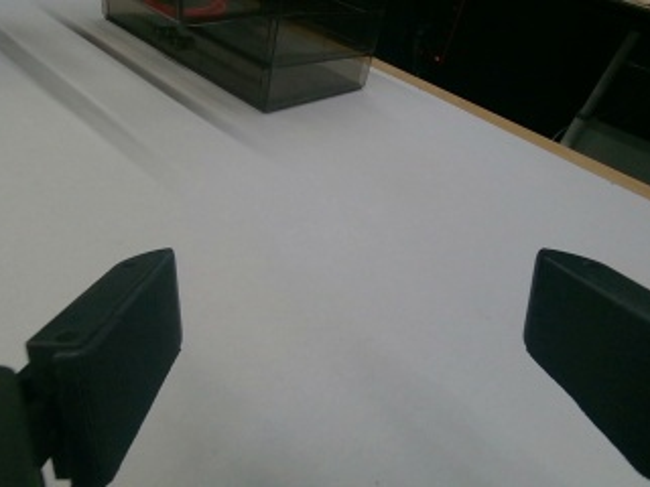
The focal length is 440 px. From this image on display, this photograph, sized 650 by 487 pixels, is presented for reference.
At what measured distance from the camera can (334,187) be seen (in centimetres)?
27.8

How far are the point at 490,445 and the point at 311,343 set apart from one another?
0.076m

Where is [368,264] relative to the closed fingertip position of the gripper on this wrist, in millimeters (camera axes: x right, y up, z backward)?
(16, -5, -116)

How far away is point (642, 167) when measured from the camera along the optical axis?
147.3cm

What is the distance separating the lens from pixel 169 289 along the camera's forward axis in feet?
0.293

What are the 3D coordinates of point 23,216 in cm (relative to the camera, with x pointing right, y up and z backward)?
(-13.9, 1.3, -19.9)

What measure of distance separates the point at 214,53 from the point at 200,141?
102mm

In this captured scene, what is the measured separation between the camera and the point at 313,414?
15.6 cm

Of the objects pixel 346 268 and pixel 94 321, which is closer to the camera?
pixel 94 321

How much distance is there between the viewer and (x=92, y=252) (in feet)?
0.627

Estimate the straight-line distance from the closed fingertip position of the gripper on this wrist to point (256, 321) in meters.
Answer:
0.083

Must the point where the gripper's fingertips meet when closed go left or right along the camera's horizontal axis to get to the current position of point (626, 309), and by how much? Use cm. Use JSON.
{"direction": "right", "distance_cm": 4.5}

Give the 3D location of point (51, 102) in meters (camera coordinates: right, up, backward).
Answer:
(-0.179, 0.093, -0.283)

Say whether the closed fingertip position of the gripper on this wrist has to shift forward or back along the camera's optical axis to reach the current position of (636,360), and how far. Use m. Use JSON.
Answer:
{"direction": "back", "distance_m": 0.039}

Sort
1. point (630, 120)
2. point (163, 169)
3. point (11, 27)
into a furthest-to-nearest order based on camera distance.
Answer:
1. point (630, 120)
2. point (11, 27)
3. point (163, 169)

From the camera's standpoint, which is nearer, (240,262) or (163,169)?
(240,262)

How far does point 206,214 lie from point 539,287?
0.174 metres

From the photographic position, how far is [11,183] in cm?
21.4

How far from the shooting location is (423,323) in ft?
0.669

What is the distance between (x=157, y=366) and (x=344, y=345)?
0.358ft

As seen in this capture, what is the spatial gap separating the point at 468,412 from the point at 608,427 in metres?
0.098

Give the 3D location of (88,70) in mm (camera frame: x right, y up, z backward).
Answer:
(-181, 133, -332)

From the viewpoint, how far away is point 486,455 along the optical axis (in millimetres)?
160

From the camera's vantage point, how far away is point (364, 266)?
0.226 m

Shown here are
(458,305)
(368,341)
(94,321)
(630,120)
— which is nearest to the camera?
(94,321)

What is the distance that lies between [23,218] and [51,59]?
20.1 cm

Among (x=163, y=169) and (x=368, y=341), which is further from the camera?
(x=163, y=169)
